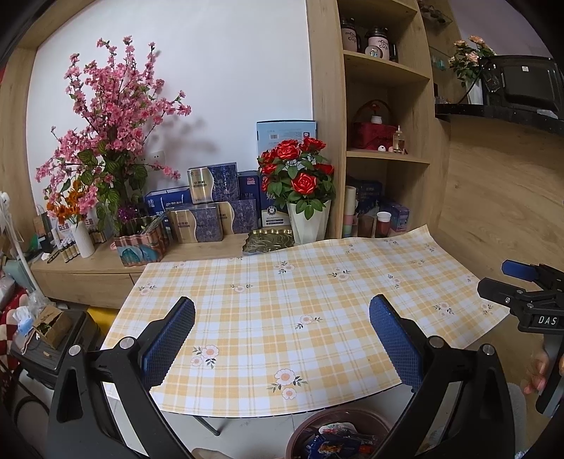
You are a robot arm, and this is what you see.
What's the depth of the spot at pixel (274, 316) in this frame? 517 millimeters.
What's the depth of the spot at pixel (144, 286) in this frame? 608 millimeters.
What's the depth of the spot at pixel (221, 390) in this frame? 328 millimeters.
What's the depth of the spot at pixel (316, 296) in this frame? 579 millimeters.
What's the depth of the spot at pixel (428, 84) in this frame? 579 millimeters.
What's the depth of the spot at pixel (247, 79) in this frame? 843 millimeters.
